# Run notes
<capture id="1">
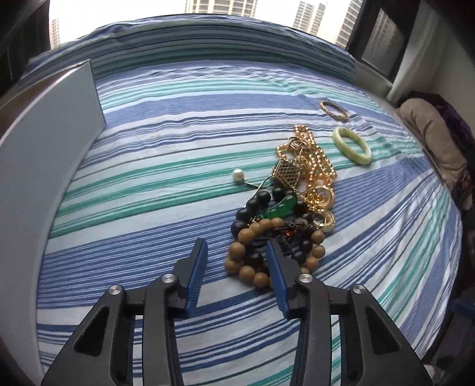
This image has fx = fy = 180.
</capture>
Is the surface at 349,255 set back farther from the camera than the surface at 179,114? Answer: Nope
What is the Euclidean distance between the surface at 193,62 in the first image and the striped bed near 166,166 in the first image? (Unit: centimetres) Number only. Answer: 33.4
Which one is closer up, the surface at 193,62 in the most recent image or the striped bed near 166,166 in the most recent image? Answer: striped bed near 166,166 in the most recent image
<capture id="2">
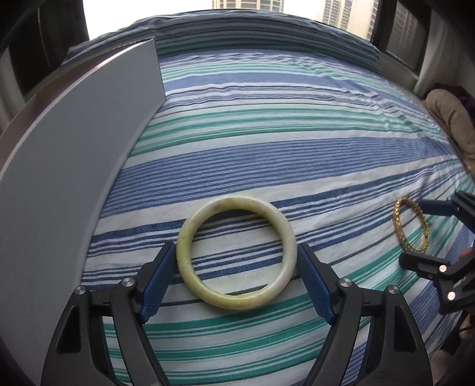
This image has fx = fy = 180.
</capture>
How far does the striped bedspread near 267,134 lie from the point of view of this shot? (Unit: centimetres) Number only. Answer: 18.3
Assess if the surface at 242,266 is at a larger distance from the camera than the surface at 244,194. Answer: Nope
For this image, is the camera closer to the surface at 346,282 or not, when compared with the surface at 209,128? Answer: Yep
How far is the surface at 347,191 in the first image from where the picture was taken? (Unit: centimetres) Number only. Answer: 18.9
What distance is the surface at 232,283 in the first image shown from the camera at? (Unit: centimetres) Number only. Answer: 11.9
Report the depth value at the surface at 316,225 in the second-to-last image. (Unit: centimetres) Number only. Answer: 15.2
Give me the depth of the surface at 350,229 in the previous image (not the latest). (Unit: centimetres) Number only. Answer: 16.0
